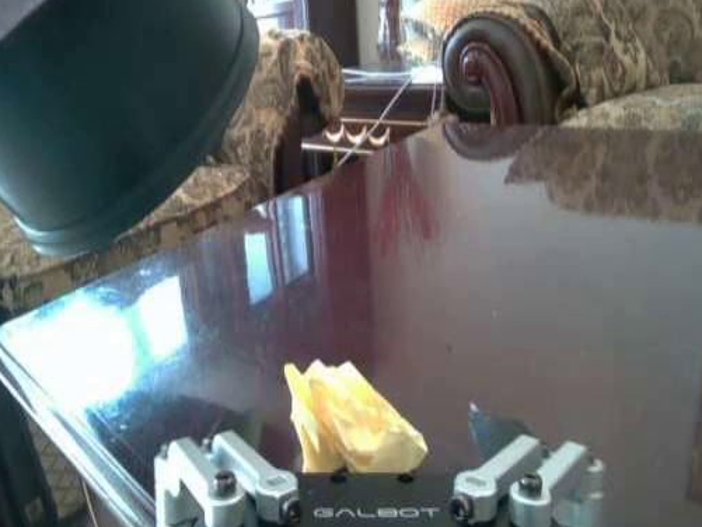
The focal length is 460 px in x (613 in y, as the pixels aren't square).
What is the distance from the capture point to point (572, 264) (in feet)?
1.304

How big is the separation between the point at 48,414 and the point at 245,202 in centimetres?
76.6

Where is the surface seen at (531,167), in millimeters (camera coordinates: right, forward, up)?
(258, 659, 103)

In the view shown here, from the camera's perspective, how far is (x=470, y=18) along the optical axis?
4.376 ft

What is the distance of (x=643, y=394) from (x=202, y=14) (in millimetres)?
329

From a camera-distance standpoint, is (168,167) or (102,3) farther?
(168,167)

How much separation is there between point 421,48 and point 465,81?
603 mm

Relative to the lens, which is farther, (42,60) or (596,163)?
(596,163)

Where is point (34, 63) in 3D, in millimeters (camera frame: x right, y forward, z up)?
(-177, 249, 84)

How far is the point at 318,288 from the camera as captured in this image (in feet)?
1.310

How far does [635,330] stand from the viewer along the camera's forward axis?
30.7 centimetres

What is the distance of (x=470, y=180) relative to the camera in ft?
2.060

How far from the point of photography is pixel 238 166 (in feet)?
3.627

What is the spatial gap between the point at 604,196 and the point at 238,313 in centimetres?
42.5

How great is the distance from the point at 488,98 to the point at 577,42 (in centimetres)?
25.7

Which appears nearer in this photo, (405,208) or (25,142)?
(25,142)

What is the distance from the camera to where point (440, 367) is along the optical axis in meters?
0.296

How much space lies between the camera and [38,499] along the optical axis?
79.0cm

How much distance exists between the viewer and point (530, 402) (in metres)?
0.263

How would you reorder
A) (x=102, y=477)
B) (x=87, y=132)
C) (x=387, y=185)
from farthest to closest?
(x=387, y=185)
(x=87, y=132)
(x=102, y=477)

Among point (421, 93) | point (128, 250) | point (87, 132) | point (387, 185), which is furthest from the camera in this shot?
point (421, 93)

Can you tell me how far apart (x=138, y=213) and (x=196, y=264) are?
15.9 cm

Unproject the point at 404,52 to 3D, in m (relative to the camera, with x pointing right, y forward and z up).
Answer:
(0.244, 2.108, 0.725)
